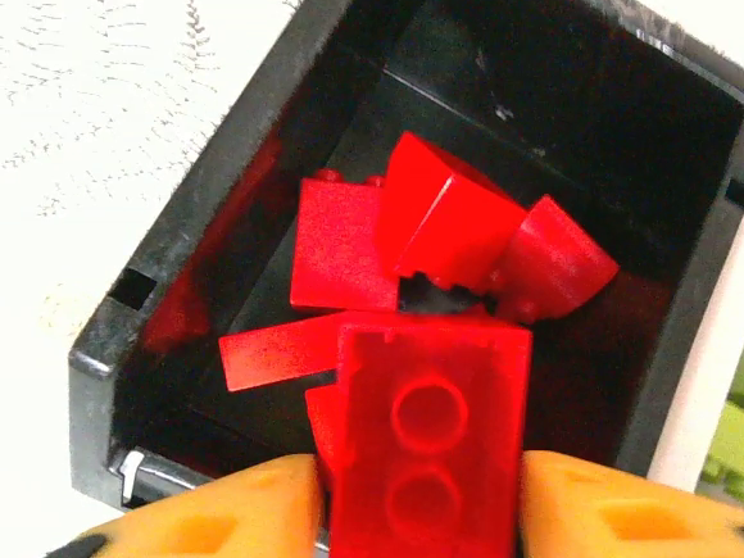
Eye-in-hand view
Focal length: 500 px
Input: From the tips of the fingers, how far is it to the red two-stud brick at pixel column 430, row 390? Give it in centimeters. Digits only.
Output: 2.4
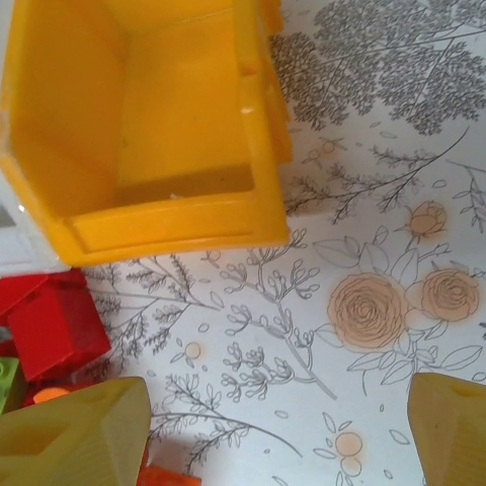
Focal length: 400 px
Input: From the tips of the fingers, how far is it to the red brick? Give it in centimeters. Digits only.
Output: 16.7
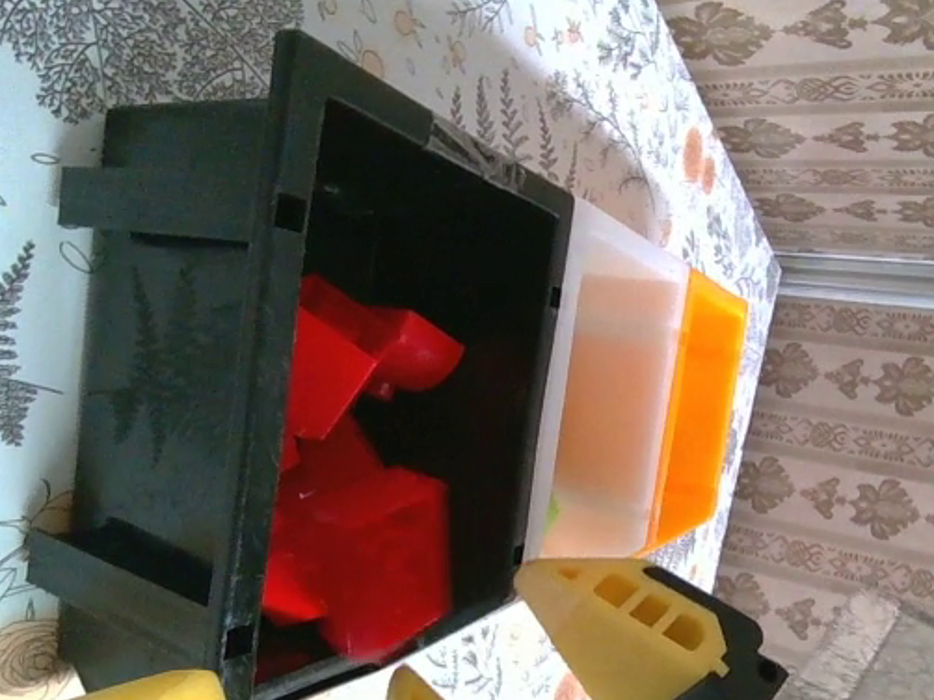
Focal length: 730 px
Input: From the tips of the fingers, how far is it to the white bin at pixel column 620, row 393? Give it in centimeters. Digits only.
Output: 25.7
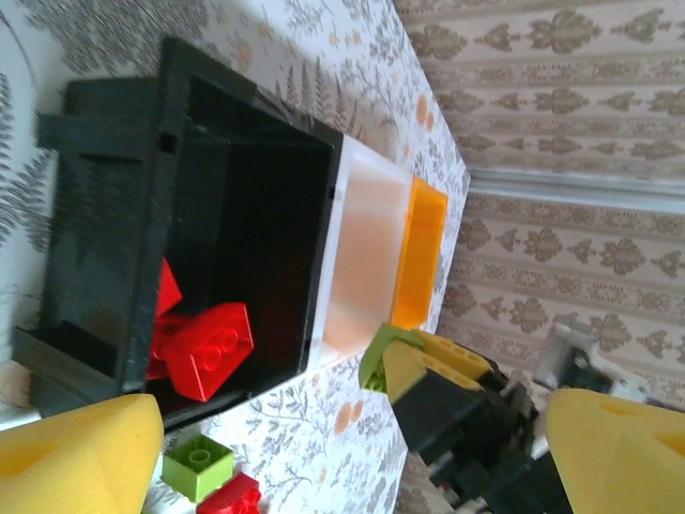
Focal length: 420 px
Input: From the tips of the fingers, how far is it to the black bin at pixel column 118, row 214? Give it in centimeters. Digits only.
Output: 11.7
